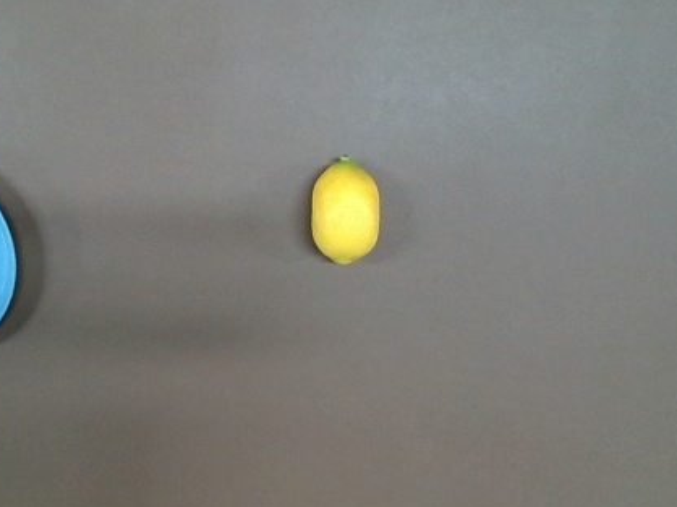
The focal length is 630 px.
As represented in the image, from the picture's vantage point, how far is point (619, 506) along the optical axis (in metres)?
0.650

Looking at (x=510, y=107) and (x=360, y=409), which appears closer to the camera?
(x=510, y=107)

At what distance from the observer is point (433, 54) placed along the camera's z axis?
1.834 feet

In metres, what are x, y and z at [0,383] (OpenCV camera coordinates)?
(-0.345, 0.131, 0.605)

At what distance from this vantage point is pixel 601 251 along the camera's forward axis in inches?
23.53

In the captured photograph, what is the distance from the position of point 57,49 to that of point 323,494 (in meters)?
0.498

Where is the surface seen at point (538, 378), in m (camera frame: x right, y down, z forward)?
(0.195, 0.123, 0.621)

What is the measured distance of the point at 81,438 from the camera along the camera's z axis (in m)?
0.619

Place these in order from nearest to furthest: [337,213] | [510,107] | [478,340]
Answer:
[337,213], [510,107], [478,340]

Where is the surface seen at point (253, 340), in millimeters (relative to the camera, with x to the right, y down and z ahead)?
(-83, 86, 605)

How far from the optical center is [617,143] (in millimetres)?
579

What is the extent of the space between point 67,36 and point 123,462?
0.416m

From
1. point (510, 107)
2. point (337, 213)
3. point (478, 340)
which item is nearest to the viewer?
point (337, 213)

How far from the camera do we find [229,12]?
54.6cm

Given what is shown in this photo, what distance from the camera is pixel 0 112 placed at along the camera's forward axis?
1.820 ft

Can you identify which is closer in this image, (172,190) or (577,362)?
(172,190)

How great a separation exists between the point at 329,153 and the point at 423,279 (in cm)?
14.6

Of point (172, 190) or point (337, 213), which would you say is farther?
point (172, 190)

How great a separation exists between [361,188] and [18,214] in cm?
32.3

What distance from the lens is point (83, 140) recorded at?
0.562 m

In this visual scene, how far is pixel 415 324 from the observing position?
1.989 ft

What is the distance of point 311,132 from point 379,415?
283mm

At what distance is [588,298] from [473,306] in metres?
0.107
